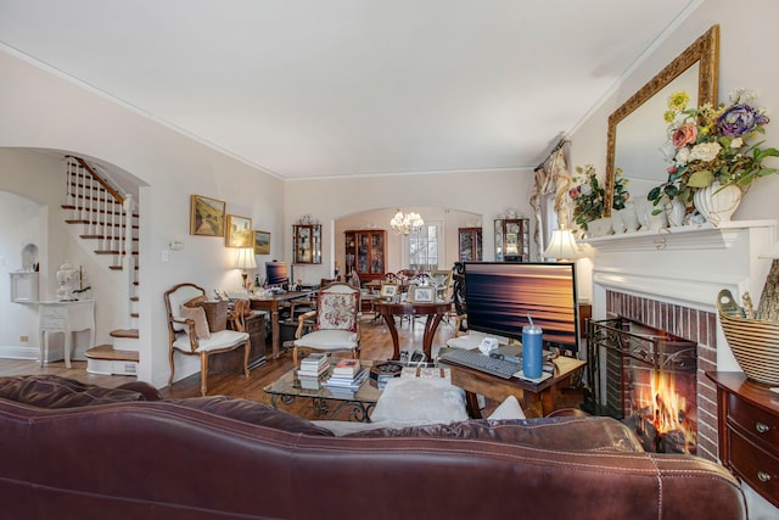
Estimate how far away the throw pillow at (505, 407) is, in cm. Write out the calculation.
Opposite edges: (487, 418), (525, 417)
Physical size ≈ 12.2 cm
Size in the image = sqrt((525 - 487)^2 + (418 - 417)^2) = 38 px
Focal length ≈ 340 px
Depth = focal length * physical size / size in the image = 340 * 12.2 / 38 = 109.2 cm
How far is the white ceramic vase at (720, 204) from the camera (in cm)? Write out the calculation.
Opposite edges: (693, 200), (741, 200)
Physical size ≈ 20.3 cm
Size in the image = 741 - 693 = 48 px
Depth = focal length * physical size / size in the image = 340 * 20.3 / 48 = 143.8 cm
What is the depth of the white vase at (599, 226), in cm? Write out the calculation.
Opposite edges: (586, 230), (612, 230)
Physical size ≈ 19.3 cm
Size in the image = 612 - 586 = 26 px
Depth = focal length * physical size / size in the image = 340 * 19.3 / 26 = 252.4 cm
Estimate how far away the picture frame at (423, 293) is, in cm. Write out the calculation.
Opposite edges: (408, 294), (435, 294)
Physical size ≈ 29.8 cm
Size in the image = 435 - 408 = 27 px
Depth = focal length * physical size / size in the image = 340 * 29.8 / 27 = 375.3 cm
